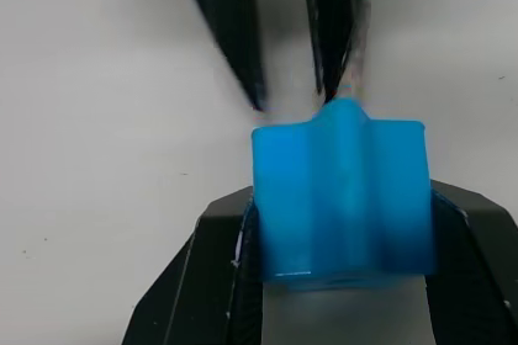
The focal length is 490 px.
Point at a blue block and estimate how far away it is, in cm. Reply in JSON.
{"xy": [343, 194], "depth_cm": 7.7}
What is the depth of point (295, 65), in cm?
11.5
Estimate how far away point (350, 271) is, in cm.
7.5
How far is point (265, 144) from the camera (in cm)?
8.6
